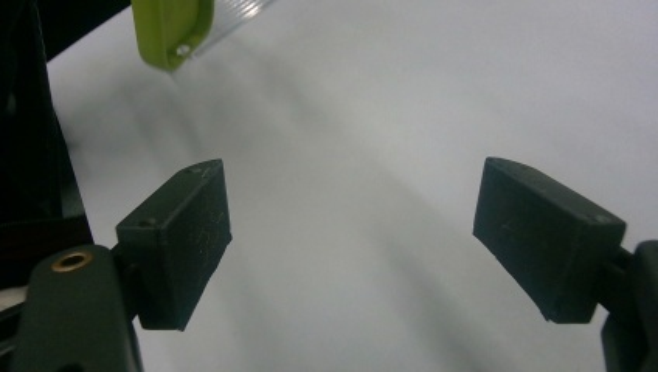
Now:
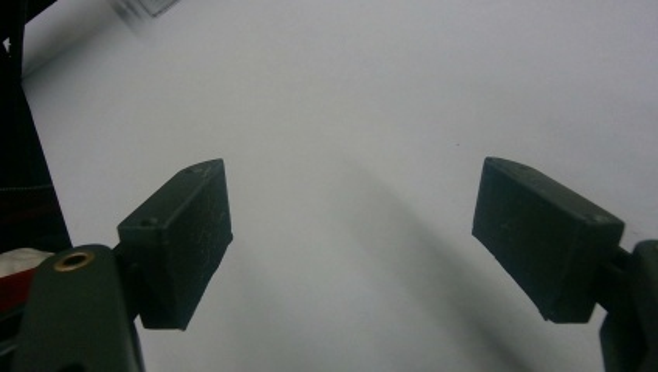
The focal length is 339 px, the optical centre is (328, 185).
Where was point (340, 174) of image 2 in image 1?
[384, 257]
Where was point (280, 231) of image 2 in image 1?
[323, 313]
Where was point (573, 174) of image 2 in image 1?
hidden
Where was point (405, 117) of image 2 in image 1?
[450, 201]
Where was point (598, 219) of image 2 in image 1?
on the gripper
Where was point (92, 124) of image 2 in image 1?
[128, 170]
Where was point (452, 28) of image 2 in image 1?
[495, 107]
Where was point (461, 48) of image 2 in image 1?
[505, 131]
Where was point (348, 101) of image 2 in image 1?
[390, 176]
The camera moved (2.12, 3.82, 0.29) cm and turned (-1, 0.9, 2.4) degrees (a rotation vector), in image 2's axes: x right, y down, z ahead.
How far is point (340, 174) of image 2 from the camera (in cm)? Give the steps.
In image 1: (384, 257)
Lens distortion: small
With the camera's turn undone = (384, 257) rotated by (1, -0.9, -2.4) degrees = (381, 248)
Shift in y = 248 - 174 = 74 px
Pixels from centre = 248 - 185 = 63 px
Depth = (focal length · move down - pixels from centre · move ahead) / shift = (339 · 3.82 - 63 · 0.29) / 74 = (1294.98 - 18.27) / 74 = 1276.71 / 74 = 17.3 cm
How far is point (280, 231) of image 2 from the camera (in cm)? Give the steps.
In image 1: (323, 313)
Lens distortion: small
With the camera's turn undone = (323, 313) rotated by (1, -0.9, -2.4) degrees = (323, 307)
Shift in y = 307 - 231 = 76 px
Pixels from centre = 307 - 185 = 122 px
Depth = (focal length · move down - pixels from centre · move ahead) / shift = (339 · 3.82 - 122 · 0.29) / 76 = (1294.98 - 35.38) / 76 = 1259.6 / 76 = 16.6 cm
